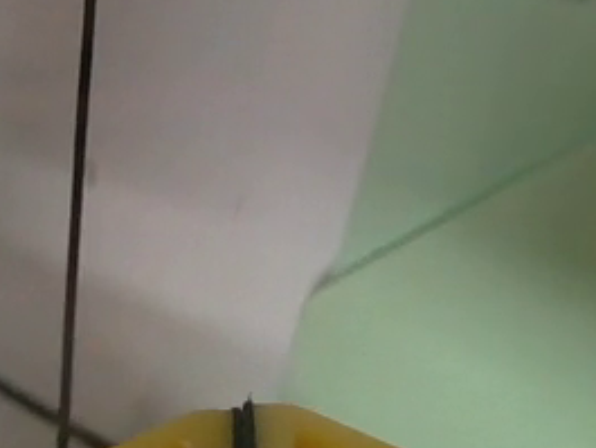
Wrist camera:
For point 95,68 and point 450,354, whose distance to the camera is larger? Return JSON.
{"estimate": "point 95,68"}
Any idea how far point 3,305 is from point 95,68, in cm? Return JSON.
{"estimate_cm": 6.4}
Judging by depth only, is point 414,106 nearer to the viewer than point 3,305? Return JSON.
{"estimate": true}
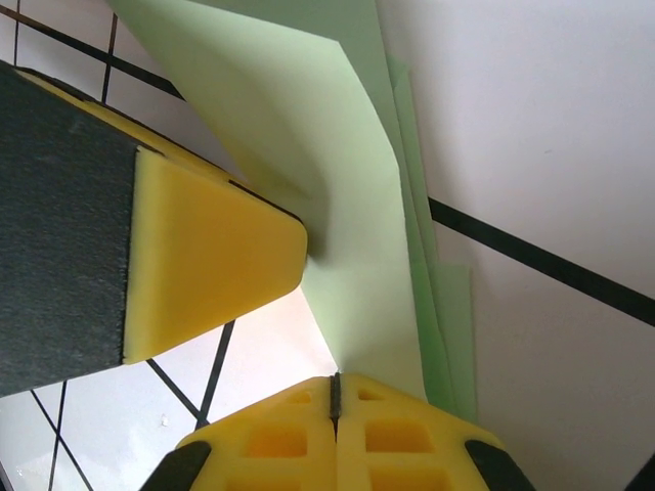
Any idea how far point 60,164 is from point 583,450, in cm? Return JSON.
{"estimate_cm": 10.2}
